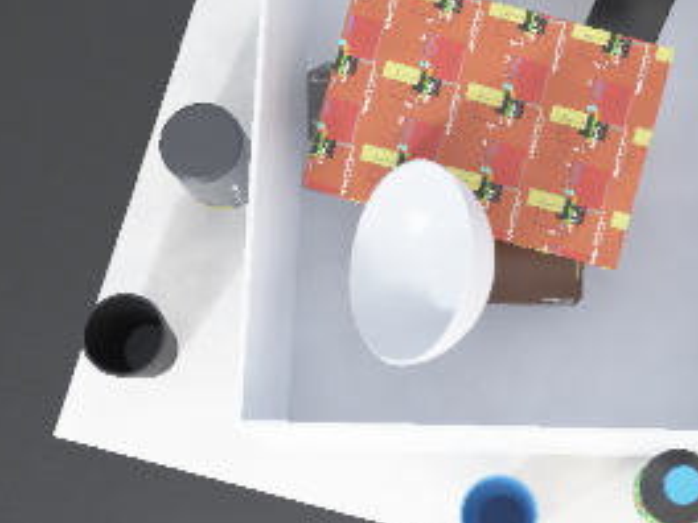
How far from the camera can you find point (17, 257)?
8.048 feet

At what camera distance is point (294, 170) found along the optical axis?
55.76 inches

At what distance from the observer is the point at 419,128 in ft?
4.193

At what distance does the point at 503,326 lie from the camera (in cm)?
140.3

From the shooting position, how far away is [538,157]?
4.140 ft

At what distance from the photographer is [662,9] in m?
1.436

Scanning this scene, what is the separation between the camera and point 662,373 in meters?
1.376

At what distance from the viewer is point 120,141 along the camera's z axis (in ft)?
8.105
